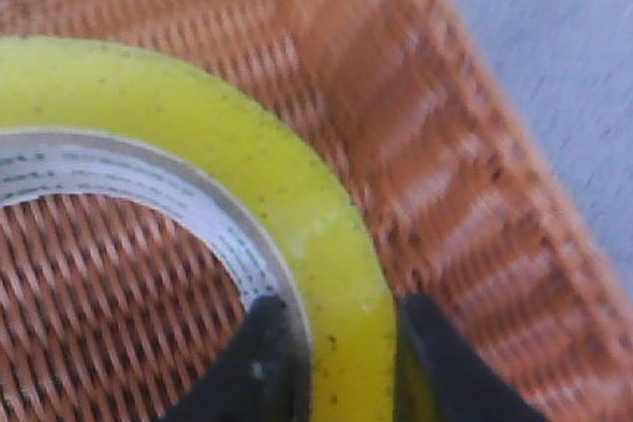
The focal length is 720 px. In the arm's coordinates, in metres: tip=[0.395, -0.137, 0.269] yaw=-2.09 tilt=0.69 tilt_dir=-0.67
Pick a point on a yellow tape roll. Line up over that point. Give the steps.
Yellow tape roll: at (137, 106)
Spot straight below the gripper: (339, 384)
Offset right in the image: about -0.034 m
Offset up in the image: about 0.038 m
Image right, in the arm's axes = (cos(yaw), sin(yaw)) = (cos(-2.09), sin(-2.09)) = (-0.496, -0.868)
Image up, in the arm's axes = (-sin(yaw), cos(yaw)) = (0.868, -0.496)
Move = offset right * image right + offset up * image up = -0.034 * (-0.496, -0.868) + 0.038 * (0.868, -0.496) = (0.050, 0.011) m
New position = tip + move = (0.395, -0.137) + (0.050, 0.011) = (0.445, -0.126) m
Length of the move = sqrt(0.050^2 + 0.011^2) = 0.051 m
Lined up already (within 0.02 m)? 0.051 >= 0.02, so no
